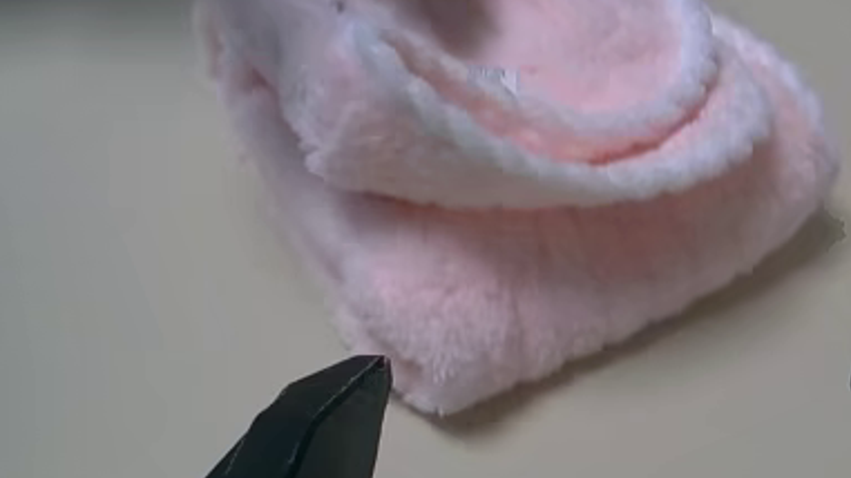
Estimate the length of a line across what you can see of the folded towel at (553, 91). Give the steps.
Actual size ~ 12.4 cm
Endpoints: (282, 222), (713, 14)
Size in the image = sqrt((713 - 282)**2 + (222 - 14)**2) = 479 px
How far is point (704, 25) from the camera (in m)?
0.223
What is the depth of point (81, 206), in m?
0.248
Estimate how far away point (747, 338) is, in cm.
21.5
